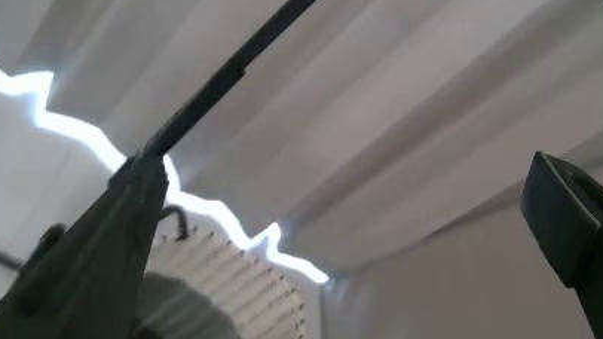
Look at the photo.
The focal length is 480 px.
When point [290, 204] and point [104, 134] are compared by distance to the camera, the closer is point [104, 134].
